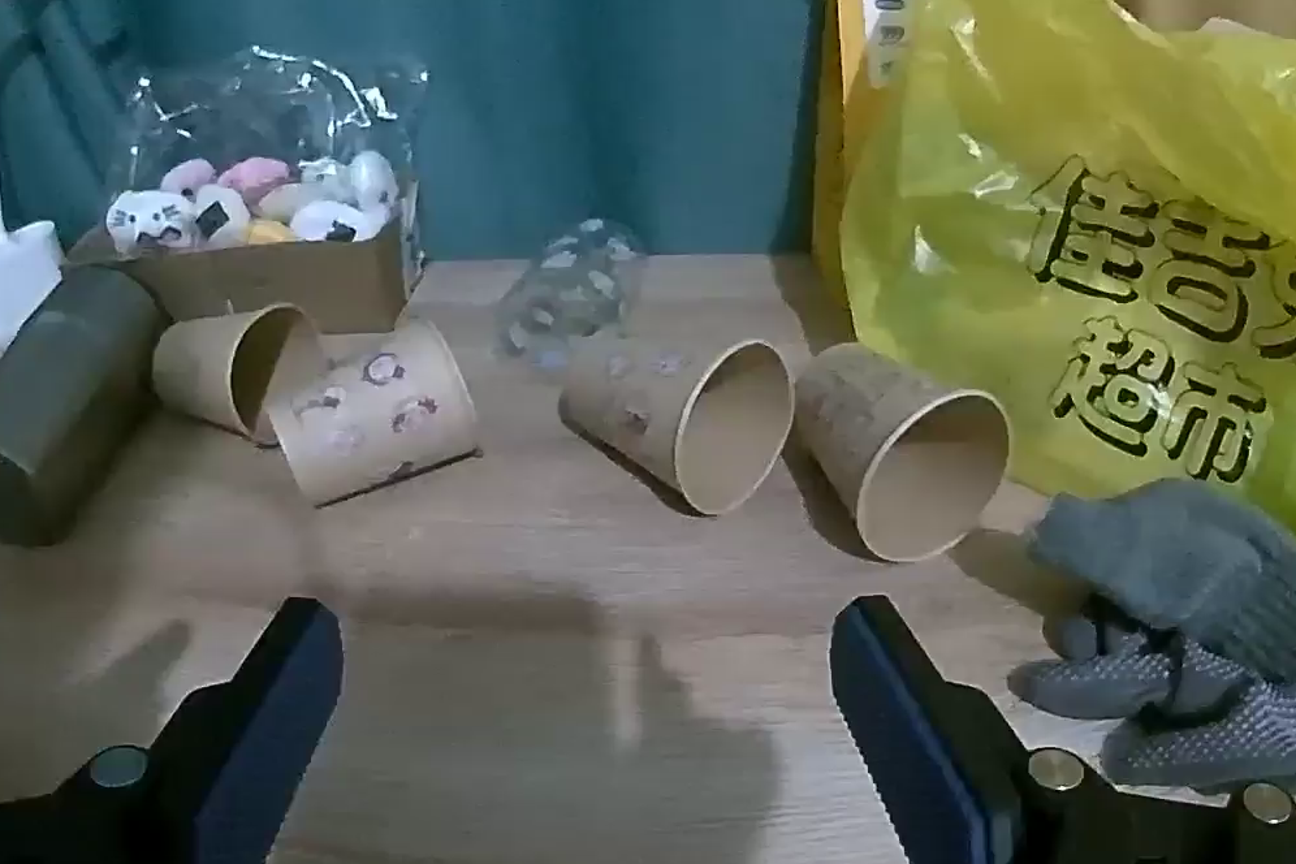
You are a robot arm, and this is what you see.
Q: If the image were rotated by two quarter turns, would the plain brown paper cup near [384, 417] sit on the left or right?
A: Right.
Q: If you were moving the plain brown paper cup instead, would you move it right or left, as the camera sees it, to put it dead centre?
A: Right.
